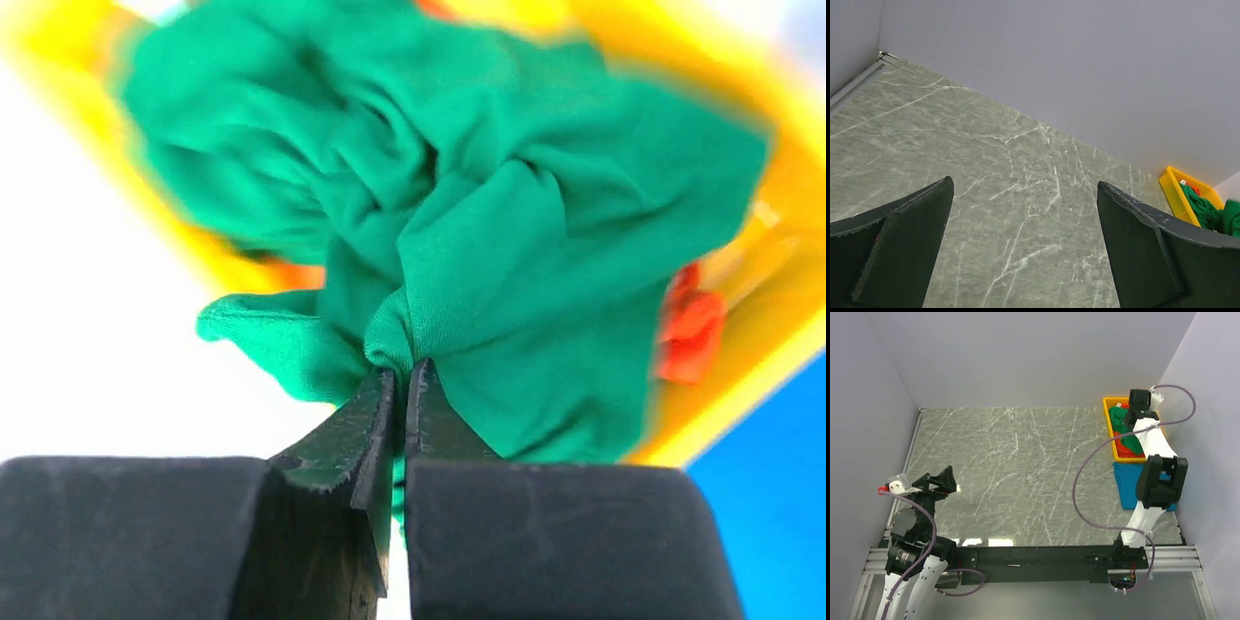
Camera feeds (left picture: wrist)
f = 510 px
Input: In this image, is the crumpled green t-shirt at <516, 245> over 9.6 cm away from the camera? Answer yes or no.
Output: Yes
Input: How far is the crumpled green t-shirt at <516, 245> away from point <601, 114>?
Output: Somewhere around 8.5 cm.
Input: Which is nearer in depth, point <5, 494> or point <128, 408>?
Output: Point <5, 494>, by the look of it.
